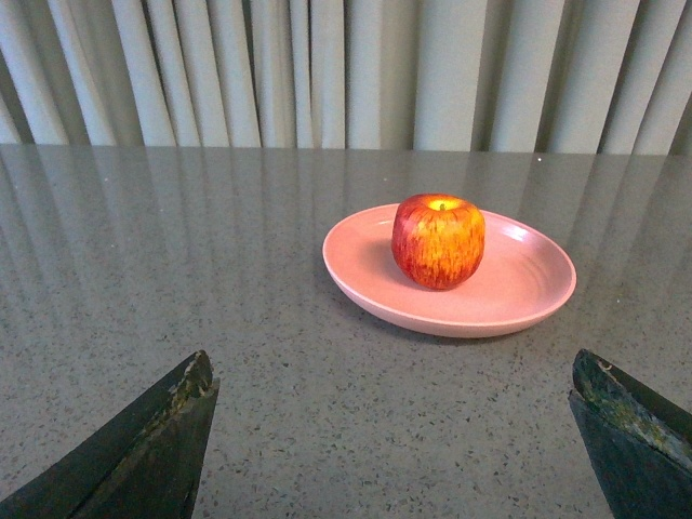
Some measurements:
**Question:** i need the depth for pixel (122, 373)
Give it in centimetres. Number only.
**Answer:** 26.1

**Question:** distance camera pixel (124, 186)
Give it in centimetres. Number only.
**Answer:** 54.8

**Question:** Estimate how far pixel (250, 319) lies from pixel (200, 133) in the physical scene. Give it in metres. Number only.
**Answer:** 0.506

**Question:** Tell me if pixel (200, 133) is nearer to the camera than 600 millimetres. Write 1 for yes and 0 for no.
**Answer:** 0

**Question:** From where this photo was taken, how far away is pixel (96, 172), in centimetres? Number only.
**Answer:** 59.5

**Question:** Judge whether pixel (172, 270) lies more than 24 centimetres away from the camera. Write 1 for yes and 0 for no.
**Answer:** 1

